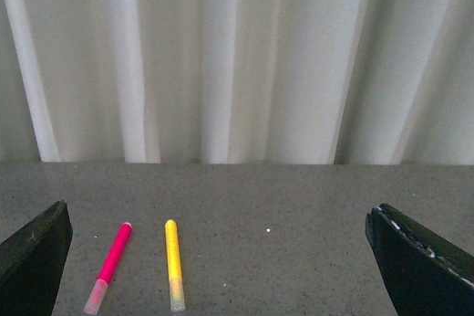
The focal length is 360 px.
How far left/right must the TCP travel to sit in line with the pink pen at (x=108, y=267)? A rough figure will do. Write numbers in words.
Ten centimetres left
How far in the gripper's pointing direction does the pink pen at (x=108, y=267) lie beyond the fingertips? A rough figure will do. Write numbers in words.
Twenty-two centimetres
